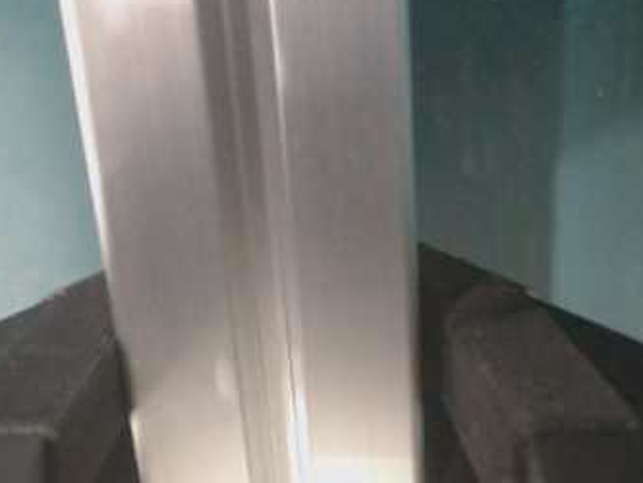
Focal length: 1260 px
Prompt: Could you tell me how far apart point (609, 296) and point (143, 170) really are? Report lengths in centimeters. Leave out the unit.
Response: 9.0

Prompt: At which pixel can you see a rail, and how far away, in centimeters? It may not be in the frame, in which case answer "absent".
Response: (240, 130), 11.7 cm

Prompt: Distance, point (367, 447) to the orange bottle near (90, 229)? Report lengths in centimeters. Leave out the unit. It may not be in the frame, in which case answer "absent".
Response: absent

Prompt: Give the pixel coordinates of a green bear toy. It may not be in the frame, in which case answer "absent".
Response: absent

